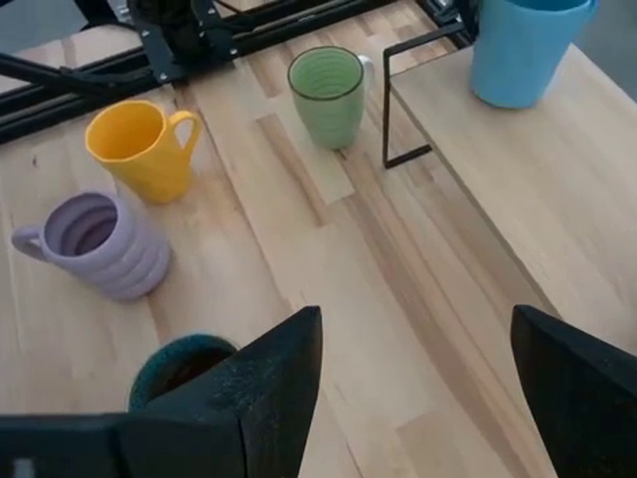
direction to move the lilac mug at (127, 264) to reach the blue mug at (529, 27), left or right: right
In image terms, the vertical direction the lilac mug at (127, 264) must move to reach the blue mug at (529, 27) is up.
